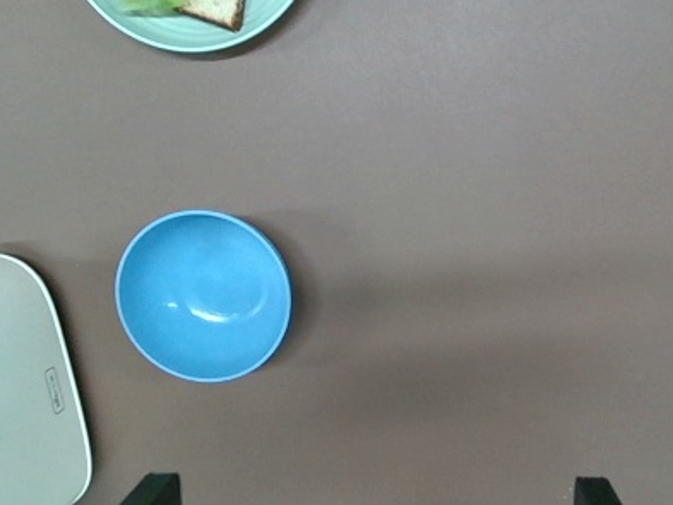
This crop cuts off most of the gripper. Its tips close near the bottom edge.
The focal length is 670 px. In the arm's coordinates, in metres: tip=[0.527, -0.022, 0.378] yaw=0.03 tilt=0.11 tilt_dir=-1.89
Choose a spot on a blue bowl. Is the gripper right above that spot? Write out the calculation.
Blue bowl: pixel (202, 291)
Going straight down, the gripper lands at: (428, 226)
Error right in the picture ≈ -0.187 m
Error up in the picture ≈ -0.049 m
Picture right, in the arm's axes = (cos(yaw), sin(yaw)) = (cos(0.03), sin(0.03)) = (1.000, 0.030)
Picture up, in the arm's axes = (-sin(yaw), cos(yaw)) = (-0.030, 1.000)
Move = error right · picture right + error up · picture up = -0.187 · (1.000, 0.030) + (-0.049) · (-0.030, 1.000) = (-0.186, -0.055) m
New position = tip + move = (0.527, -0.022) + (-0.186, -0.055) = (0.341, -0.077) m
Distance to move = √((-0.186)² + (-0.055)²) = 0.194 m
Lined up (within 0.02 m)? 0.194 ≥ 0.02, so no
